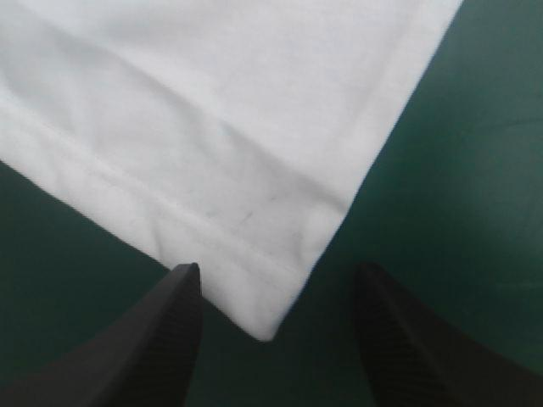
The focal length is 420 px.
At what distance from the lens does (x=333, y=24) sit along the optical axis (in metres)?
0.112

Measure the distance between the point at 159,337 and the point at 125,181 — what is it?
0.069 m

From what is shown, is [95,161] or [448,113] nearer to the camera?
[448,113]

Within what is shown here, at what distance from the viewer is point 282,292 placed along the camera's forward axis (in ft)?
0.426

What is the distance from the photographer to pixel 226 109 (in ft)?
0.410

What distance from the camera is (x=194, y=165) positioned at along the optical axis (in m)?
0.132

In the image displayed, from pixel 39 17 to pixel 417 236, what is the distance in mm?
138

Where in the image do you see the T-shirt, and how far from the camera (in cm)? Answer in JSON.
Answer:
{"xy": [255, 213], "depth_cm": 12.8}

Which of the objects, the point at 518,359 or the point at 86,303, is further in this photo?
the point at 86,303

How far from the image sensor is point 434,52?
0.350 feet

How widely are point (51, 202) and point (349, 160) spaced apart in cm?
10.9

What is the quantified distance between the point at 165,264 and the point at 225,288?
0.022 meters

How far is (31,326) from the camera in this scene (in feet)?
0.547

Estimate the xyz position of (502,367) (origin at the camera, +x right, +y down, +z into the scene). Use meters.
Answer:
(0.038, 0.030, 0.070)

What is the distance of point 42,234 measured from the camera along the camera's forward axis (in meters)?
0.157

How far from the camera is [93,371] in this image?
0.228 ft

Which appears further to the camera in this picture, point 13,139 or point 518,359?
point 13,139

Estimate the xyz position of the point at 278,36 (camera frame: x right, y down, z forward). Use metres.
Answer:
(0.002, -0.041, 0.117)
